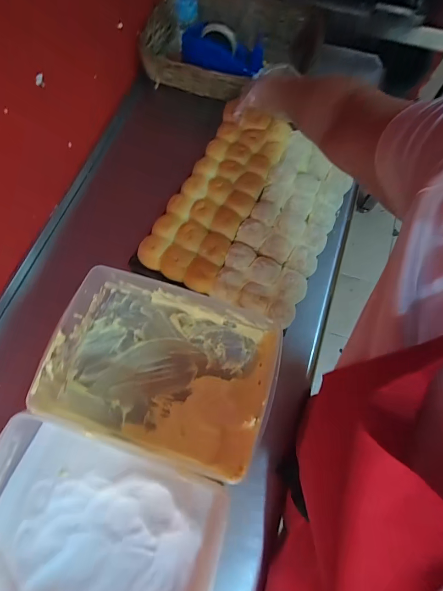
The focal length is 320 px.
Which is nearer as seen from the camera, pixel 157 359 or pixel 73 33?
pixel 157 359

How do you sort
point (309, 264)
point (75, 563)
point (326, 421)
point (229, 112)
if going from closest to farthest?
1. point (326, 421)
2. point (75, 563)
3. point (309, 264)
4. point (229, 112)

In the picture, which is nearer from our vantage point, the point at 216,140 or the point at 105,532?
the point at 105,532

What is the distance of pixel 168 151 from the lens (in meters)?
0.703

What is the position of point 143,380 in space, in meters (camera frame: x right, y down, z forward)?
(-0.137, 0.149, 0.564)

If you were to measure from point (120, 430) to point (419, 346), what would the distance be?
46.7 centimetres

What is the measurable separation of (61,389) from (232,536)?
356mm

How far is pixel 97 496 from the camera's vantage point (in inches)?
18.59

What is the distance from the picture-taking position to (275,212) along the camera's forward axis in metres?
0.629

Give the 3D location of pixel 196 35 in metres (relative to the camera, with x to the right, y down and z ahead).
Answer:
(-0.059, -0.598, 0.738)

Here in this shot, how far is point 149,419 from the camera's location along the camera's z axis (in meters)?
0.544

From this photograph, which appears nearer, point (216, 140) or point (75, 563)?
point (75, 563)

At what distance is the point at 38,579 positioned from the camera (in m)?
0.429

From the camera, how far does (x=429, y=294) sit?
231 mm

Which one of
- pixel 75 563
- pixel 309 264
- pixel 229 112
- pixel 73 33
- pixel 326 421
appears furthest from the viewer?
pixel 73 33

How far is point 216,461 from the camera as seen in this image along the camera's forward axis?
0.477m

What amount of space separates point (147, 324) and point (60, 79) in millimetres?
510

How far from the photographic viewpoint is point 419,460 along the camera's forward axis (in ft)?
0.649

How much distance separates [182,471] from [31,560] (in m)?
0.234

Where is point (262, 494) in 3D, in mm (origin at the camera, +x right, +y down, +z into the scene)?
(63, 312, 502)

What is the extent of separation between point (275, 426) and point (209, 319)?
225mm

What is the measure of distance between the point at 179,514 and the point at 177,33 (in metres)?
1.089

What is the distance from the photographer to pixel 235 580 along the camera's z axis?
0.473m
